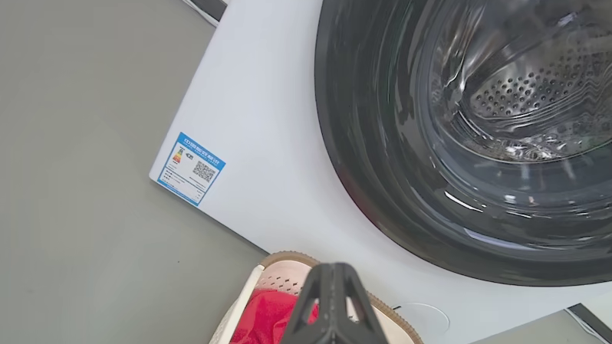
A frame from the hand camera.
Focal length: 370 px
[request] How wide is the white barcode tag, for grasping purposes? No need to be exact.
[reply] approximately 0.07 m
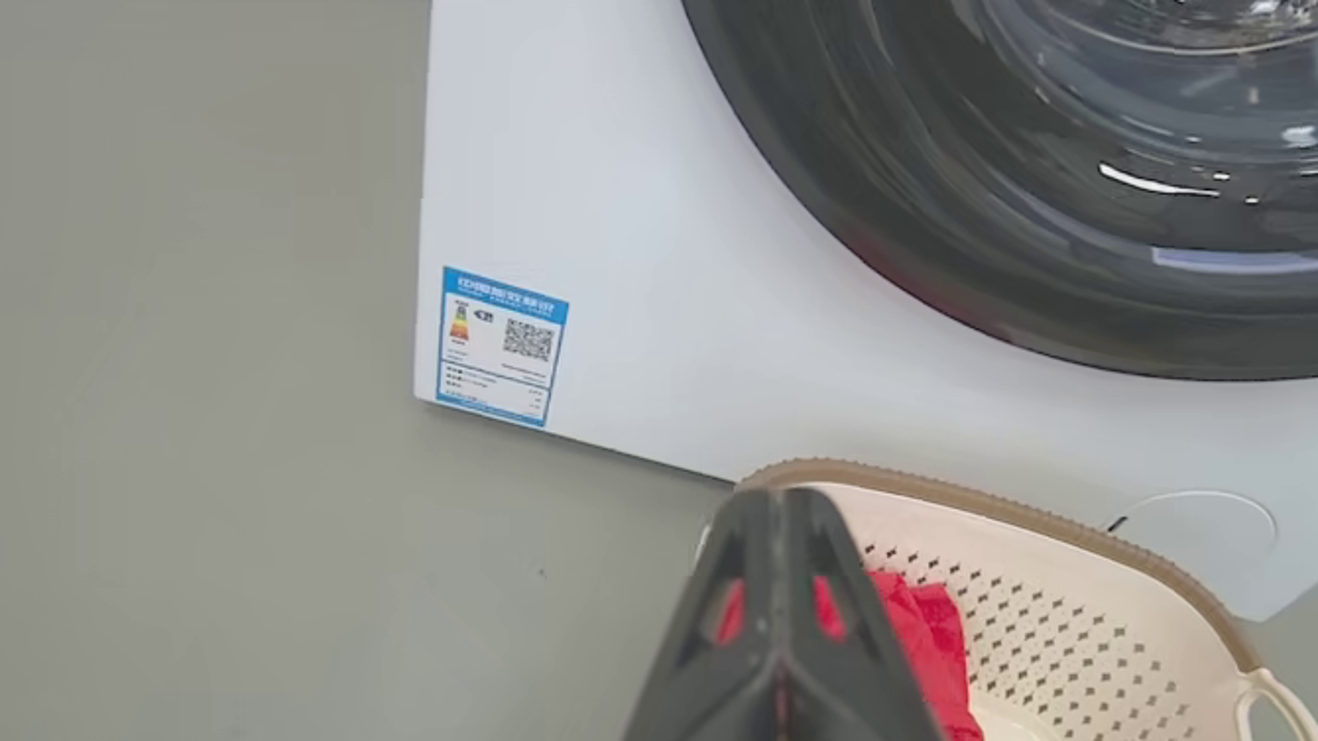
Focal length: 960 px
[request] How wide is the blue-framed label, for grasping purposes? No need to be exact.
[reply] approximately 0.07 m
